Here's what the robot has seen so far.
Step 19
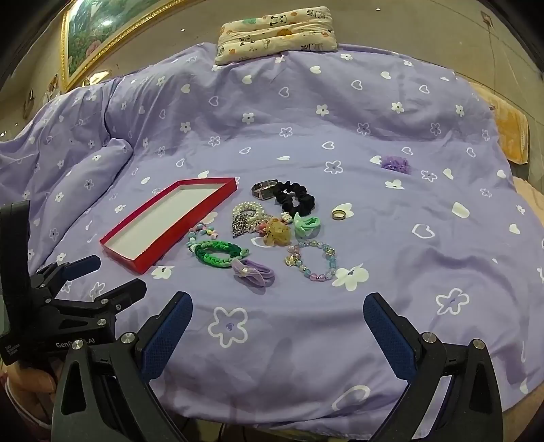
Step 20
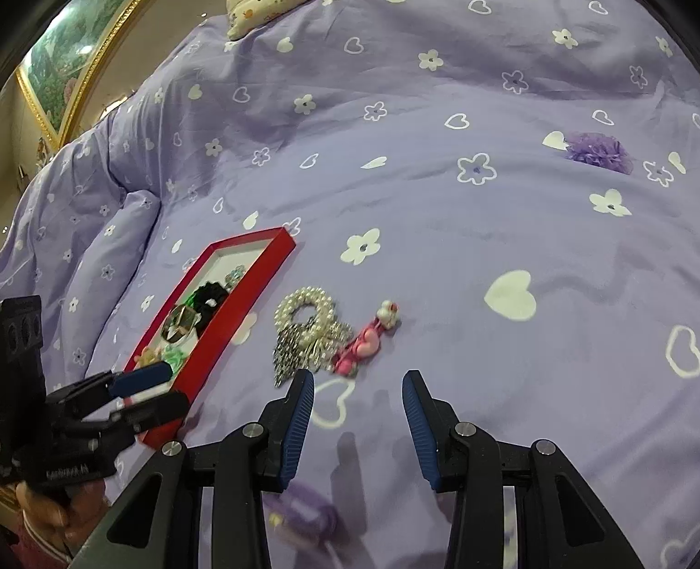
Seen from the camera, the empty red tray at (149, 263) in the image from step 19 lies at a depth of 27.6cm.
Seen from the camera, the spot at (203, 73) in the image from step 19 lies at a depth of 55.5cm.
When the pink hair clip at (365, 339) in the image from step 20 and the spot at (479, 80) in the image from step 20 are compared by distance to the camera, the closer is the pink hair clip at (365, 339) in the image from step 20.
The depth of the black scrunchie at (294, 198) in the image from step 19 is 37.2cm.
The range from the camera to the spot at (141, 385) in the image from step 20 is 16.4cm.
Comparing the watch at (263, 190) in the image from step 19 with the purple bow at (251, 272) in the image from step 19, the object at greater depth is the watch.
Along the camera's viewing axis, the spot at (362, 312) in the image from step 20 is 21.4cm out.
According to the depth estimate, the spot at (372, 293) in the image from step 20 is 22.3cm from the camera.
